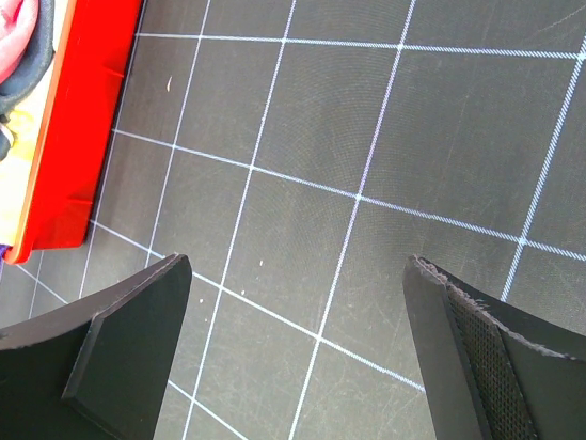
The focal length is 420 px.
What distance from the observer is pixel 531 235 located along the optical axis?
0.772 feet

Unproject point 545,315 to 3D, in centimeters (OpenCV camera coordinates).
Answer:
(14.2, 5.3, 22.9)

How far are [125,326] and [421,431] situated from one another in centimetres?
23.4

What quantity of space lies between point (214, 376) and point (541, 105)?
1.057 ft

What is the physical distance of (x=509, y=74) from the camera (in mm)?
246

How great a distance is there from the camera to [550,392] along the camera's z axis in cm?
6.3

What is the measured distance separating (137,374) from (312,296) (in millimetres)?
217

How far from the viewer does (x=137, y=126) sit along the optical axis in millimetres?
449

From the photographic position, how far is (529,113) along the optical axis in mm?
238

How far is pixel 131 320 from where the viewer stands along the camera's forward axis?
0.332ft

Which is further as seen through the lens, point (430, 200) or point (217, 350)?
point (217, 350)

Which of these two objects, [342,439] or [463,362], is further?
[342,439]

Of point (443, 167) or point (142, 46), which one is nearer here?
point (443, 167)

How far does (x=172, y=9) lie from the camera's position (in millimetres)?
428

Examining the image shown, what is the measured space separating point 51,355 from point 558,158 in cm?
25.4

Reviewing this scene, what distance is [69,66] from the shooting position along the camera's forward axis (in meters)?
0.403

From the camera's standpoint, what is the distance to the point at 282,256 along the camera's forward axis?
33.3 cm

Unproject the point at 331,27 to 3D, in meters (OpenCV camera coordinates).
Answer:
(0.029, -0.148, 0.318)

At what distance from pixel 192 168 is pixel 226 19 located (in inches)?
5.51

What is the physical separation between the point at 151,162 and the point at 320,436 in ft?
0.989

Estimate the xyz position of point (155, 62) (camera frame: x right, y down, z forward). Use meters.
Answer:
(-0.144, -0.165, 0.437)

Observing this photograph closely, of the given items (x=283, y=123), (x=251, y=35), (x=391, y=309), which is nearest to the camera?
(x=391, y=309)

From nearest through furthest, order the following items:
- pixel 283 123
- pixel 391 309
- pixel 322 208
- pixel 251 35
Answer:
pixel 391 309
pixel 322 208
pixel 283 123
pixel 251 35
